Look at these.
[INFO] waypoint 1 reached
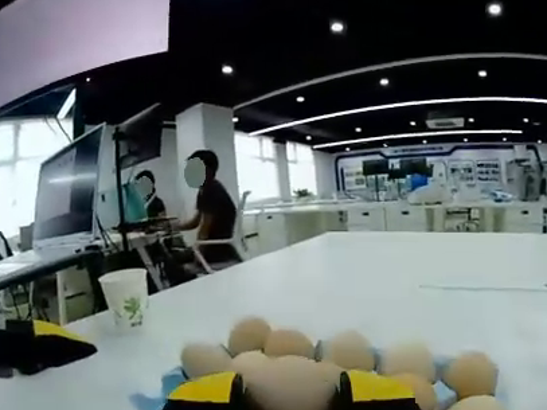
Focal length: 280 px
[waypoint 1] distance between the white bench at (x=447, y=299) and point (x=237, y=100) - 490 centimetres
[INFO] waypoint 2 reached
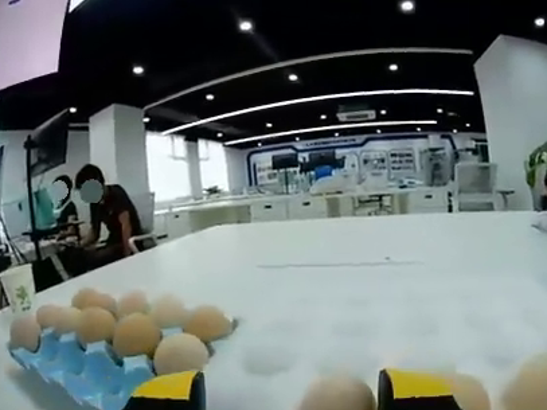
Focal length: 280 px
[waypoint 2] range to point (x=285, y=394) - 13 centimetres
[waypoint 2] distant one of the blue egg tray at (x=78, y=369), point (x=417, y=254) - point (x=417, y=254)
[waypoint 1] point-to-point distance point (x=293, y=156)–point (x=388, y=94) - 228 centimetres
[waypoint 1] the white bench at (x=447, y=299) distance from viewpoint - 34 centimetres
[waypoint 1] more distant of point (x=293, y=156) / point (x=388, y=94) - point (x=293, y=156)
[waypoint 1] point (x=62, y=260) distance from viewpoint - 40 centimetres
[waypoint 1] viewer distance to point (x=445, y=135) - 508 centimetres
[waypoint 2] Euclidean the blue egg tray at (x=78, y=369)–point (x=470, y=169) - 313 centimetres
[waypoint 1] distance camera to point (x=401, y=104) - 462 centimetres
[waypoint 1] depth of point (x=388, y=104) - 474 centimetres
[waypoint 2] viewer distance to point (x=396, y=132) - 514 centimetres
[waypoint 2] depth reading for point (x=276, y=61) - 389 centimetres
